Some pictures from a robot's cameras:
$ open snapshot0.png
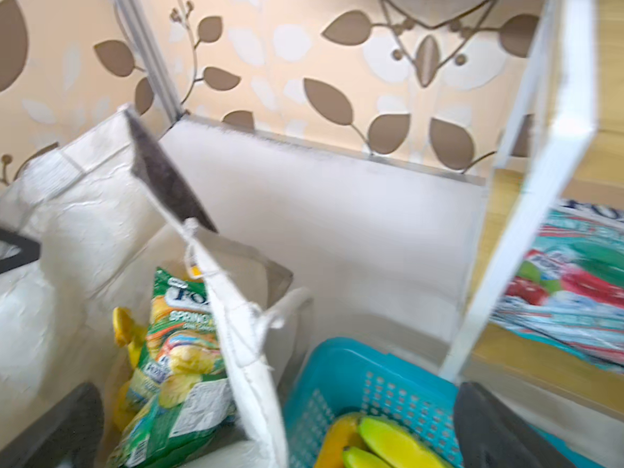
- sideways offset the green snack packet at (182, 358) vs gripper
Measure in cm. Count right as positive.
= -10.1
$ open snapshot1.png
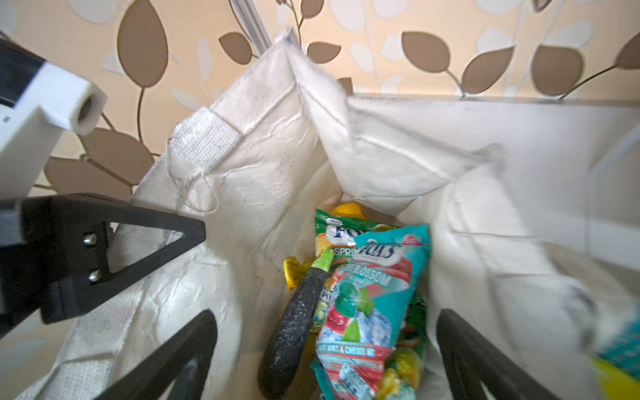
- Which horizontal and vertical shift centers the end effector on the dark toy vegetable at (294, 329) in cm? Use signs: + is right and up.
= -3.6, -15.6
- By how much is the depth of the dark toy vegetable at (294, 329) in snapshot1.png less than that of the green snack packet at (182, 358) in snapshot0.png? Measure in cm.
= 13.0
